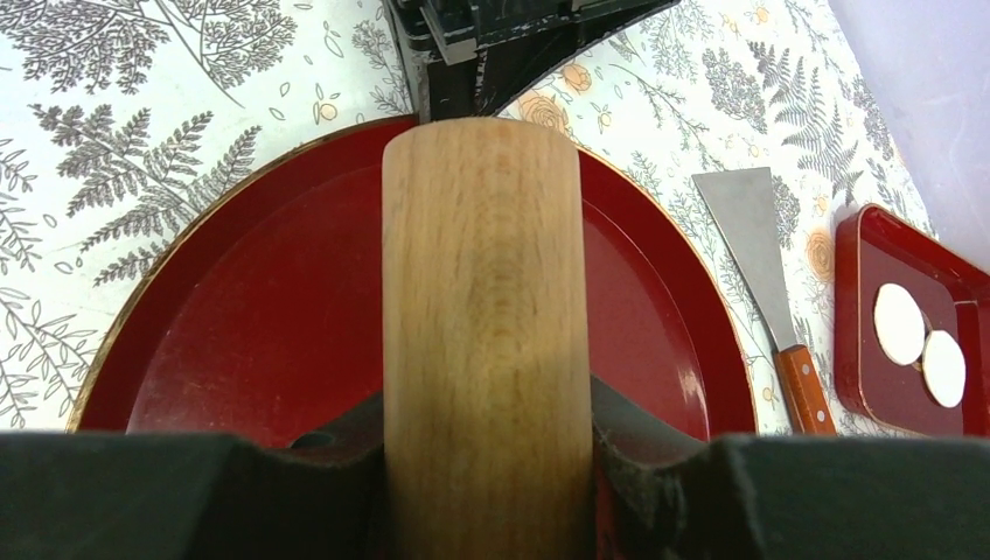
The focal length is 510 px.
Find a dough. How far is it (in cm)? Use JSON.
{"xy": [898, 320], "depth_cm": 40.2}
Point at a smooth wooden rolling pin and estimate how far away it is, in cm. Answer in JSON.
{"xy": [482, 238], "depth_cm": 7.8}
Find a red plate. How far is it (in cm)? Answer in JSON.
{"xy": [242, 349], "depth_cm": 18.9}
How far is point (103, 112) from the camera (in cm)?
18.3
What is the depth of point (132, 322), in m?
0.158
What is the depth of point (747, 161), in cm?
35.5
